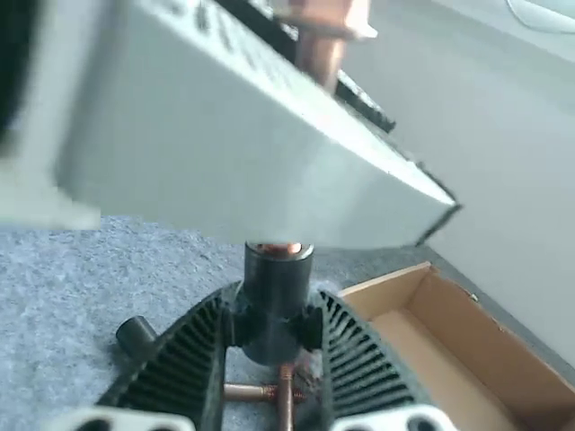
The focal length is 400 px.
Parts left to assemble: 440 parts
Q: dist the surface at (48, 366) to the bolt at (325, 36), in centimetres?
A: About 21.4 cm.
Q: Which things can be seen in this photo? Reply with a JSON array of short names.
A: ["black ribbed gripper fingers", "dark cylinders", "copper-coloured rods", "open cardboard box", "pale grey block", "pale wall"]
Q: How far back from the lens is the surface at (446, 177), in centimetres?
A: About 48.0 cm.
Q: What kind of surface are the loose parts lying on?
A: A mottled blue-grey, carpet-like surface
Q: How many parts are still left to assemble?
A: There are 440 parts left to assemble.
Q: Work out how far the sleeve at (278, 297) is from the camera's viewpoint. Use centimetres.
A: About 10.6 cm.
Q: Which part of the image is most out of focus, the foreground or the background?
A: The foreground
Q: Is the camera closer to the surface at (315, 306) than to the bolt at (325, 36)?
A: No.
